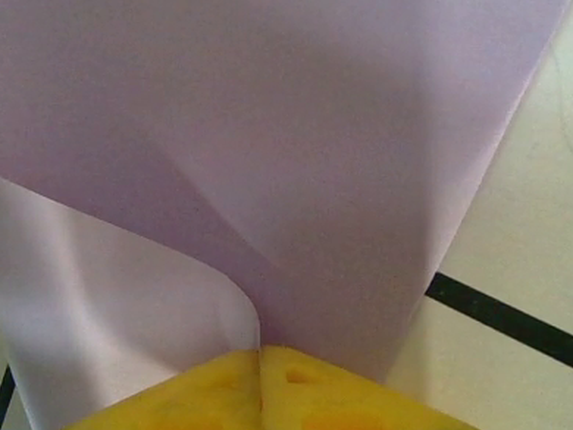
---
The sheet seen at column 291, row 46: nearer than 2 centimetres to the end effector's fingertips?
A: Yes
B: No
B
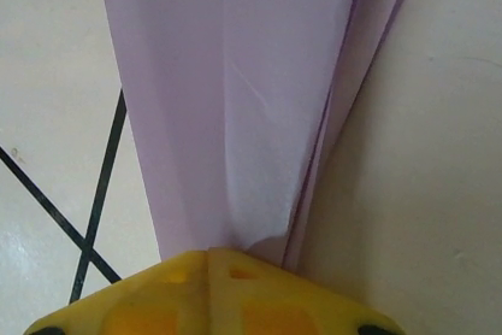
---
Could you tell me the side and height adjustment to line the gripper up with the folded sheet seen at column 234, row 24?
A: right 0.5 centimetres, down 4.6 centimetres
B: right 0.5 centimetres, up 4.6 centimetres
B
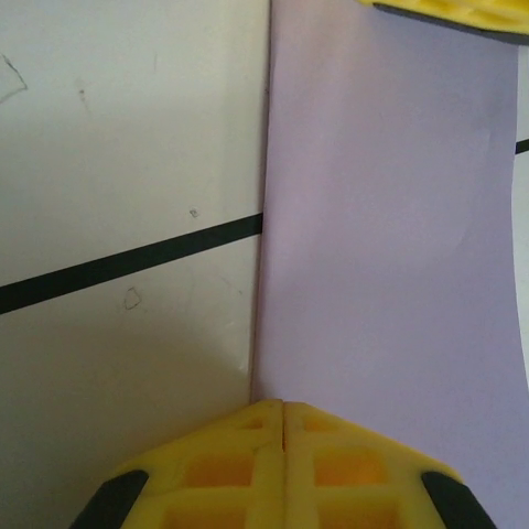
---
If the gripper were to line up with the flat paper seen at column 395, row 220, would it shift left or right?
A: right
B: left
A
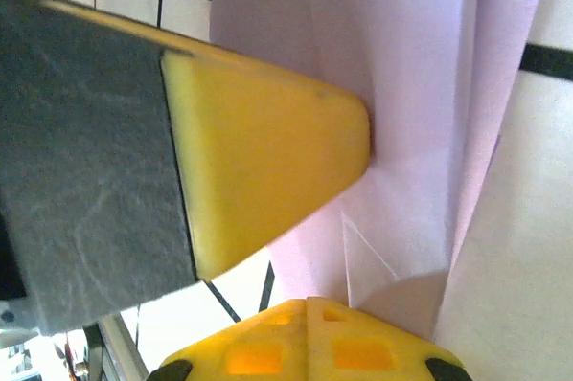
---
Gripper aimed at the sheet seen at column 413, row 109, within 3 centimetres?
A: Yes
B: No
B
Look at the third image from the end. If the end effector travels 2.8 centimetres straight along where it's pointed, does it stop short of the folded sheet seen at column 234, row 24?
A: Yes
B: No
B
